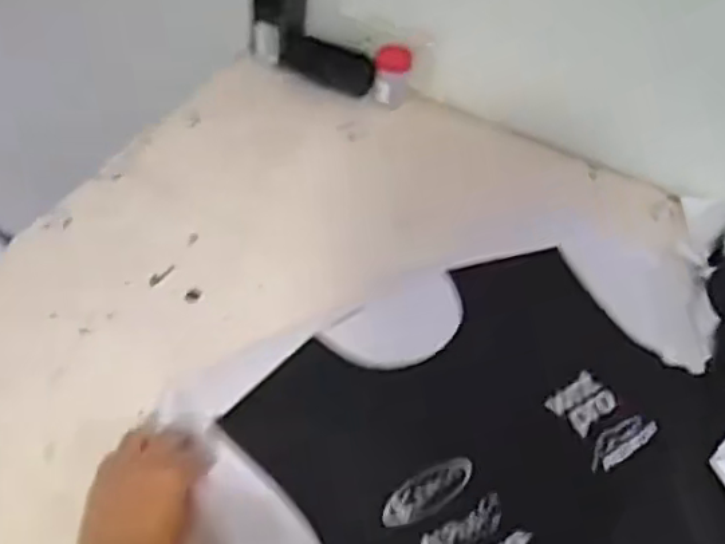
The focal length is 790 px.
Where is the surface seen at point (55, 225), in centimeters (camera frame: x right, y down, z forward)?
(-31.5, -4.7, 80.4)

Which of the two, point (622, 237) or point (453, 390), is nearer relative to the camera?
point (453, 390)

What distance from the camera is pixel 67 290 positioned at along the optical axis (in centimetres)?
75.2

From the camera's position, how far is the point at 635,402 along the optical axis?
71.6cm

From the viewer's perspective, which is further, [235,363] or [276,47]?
[276,47]

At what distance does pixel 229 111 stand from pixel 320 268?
0.28 m

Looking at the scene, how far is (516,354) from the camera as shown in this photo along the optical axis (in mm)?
740

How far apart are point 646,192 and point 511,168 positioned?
160mm

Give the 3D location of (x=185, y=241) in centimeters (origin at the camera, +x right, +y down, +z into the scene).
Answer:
(-18.2, -3.1, 80.7)

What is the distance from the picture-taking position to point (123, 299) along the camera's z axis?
74.5 cm

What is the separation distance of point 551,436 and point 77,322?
439 mm

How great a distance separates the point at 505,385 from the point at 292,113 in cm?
44.2

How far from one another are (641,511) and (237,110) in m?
0.63

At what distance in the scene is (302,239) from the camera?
2.674ft

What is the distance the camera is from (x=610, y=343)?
2.503ft

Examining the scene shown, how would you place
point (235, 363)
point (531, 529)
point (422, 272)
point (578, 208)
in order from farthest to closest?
point (578, 208)
point (422, 272)
point (235, 363)
point (531, 529)

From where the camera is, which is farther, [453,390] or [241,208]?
[241,208]

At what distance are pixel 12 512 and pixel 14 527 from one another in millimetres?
13

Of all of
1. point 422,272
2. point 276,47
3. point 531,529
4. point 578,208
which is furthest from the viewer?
point 276,47

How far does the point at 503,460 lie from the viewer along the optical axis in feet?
2.19

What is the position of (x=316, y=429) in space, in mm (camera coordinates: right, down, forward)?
(-39, 135, 673)

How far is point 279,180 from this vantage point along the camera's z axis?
0.88 metres

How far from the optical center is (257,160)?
896 mm
